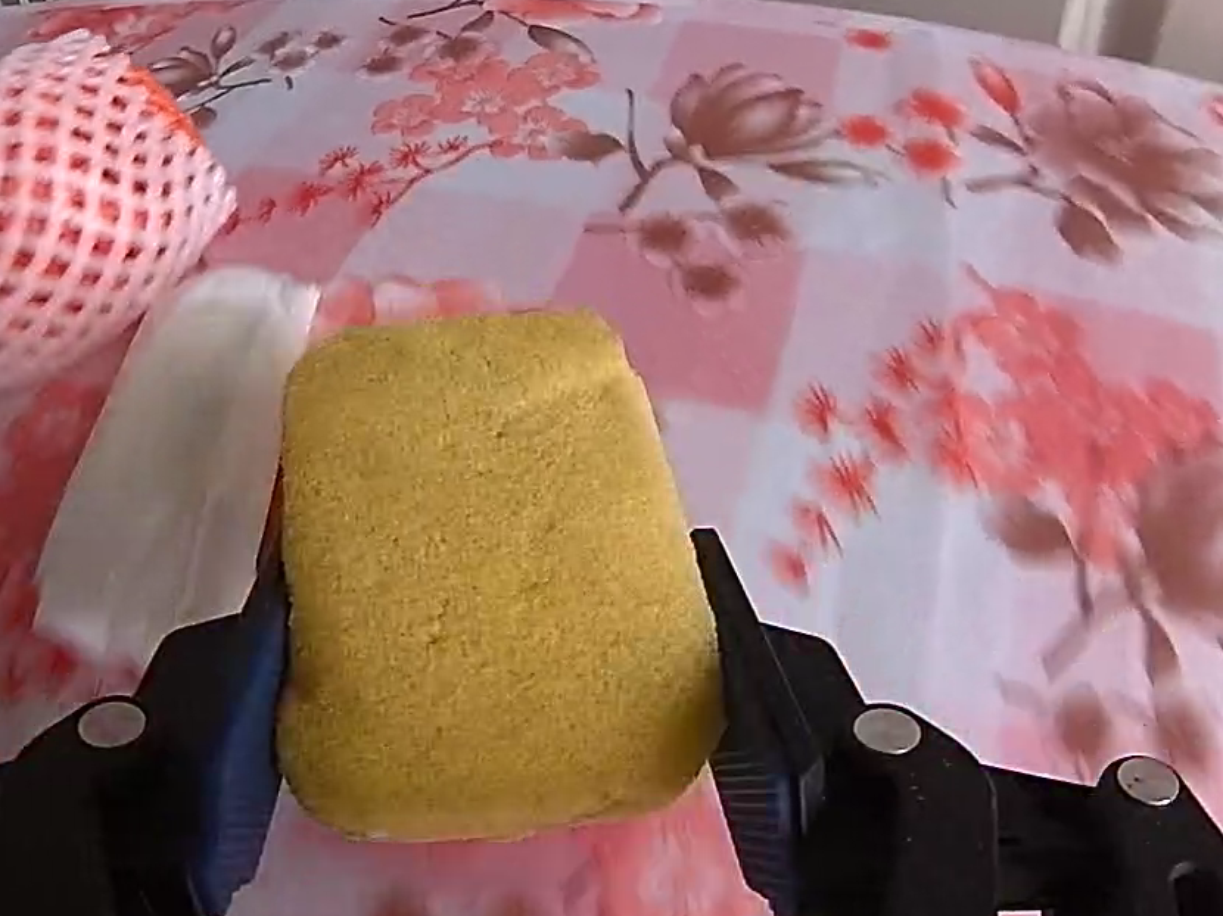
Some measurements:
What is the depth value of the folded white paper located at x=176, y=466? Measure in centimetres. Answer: 16.6
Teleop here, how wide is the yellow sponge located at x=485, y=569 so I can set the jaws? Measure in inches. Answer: 1.9
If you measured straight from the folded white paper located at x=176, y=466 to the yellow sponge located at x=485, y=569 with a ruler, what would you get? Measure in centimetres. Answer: 8.7
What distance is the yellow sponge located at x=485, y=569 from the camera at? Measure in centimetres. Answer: 10.2
